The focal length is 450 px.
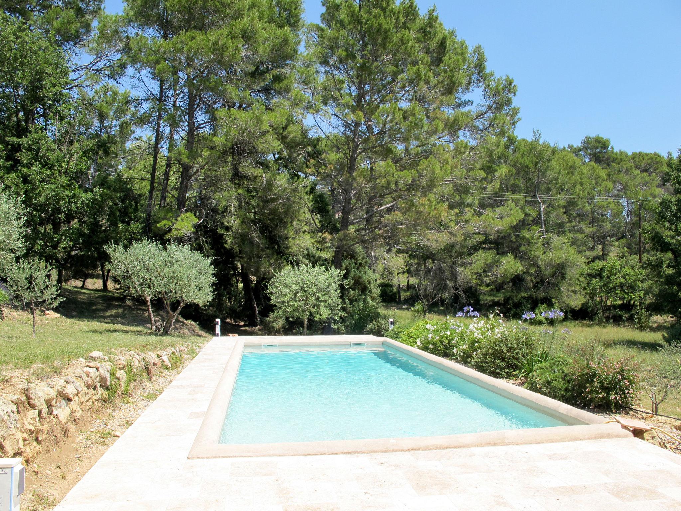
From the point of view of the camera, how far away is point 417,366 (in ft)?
33.7

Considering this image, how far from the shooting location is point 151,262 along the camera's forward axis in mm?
12008

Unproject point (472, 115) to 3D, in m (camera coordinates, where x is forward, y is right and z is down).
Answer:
(17.53, 5.14, -5.46)

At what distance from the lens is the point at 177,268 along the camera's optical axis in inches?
479

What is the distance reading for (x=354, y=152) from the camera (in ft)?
53.6

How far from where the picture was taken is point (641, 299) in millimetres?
24234

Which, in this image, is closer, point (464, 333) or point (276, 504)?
point (276, 504)

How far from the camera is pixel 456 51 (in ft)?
56.4

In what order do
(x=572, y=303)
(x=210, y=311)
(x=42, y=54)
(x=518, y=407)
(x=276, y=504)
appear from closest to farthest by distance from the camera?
(x=276, y=504)
(x=518, y=407)
(x=42, y=54)
(x=210, y=311)
(x=572, y=303)

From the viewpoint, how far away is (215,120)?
16.8 m

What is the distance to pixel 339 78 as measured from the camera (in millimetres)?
16656

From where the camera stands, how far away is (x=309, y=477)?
3.79 m

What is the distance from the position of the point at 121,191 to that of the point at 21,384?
14777mm

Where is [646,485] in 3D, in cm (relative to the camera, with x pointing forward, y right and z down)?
(367, 250, 187)

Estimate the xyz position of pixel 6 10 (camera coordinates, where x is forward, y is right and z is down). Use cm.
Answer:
(1736, -1287, -945)

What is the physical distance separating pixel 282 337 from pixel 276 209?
5434 mm

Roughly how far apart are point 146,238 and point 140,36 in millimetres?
6927

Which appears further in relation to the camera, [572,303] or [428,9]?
[572,303]

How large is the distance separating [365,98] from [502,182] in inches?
477

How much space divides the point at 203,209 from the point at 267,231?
8.68 feet

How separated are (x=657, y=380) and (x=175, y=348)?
30.4 ft

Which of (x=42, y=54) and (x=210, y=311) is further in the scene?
(x=210, y=311)

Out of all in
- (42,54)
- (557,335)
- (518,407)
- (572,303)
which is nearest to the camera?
(518,407)
